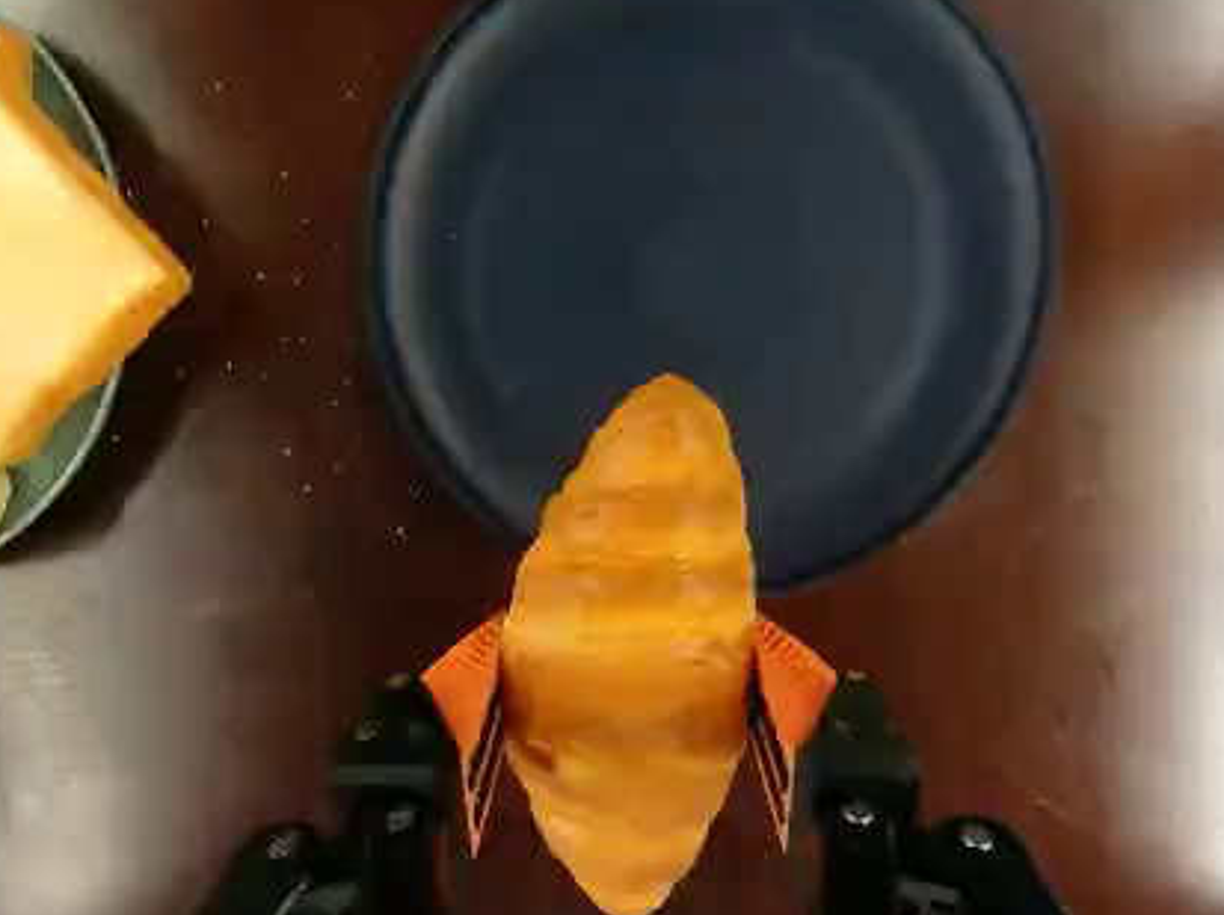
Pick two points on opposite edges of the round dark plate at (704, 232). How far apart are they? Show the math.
True span: about 25.3 cm
Edge pixels: (384, 166), (1042, 303)
Span in pixels = sqrt((1042 - 384)^2 + (303 - 166)^2) = 672 px
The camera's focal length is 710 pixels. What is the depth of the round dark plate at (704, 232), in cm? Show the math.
Depth = focal length * true span / span in pixels = 710 * 25.3 / 672 = 26.7 cm
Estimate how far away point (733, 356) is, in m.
0.280
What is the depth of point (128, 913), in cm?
32.1
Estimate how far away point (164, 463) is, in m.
0.302
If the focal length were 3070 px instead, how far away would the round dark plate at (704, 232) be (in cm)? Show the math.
Depth = focal length * true span / span in pixels = 3070 * 25.3 / 672 = 115.6 cm
